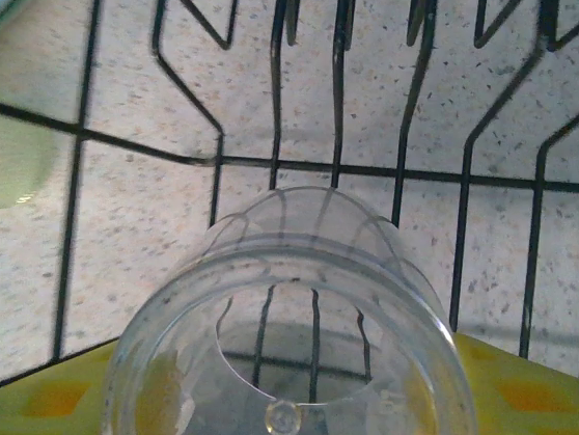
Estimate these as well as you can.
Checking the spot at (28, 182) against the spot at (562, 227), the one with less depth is the spot at (562, 227).
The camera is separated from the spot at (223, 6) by 8 inches.
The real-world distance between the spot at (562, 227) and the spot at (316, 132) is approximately 5 inches.
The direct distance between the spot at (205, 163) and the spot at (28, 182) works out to 4 inches.
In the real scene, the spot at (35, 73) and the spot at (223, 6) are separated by 4 inches, point to point.
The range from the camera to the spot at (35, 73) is 9 inches.
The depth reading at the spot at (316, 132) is 8 inches.
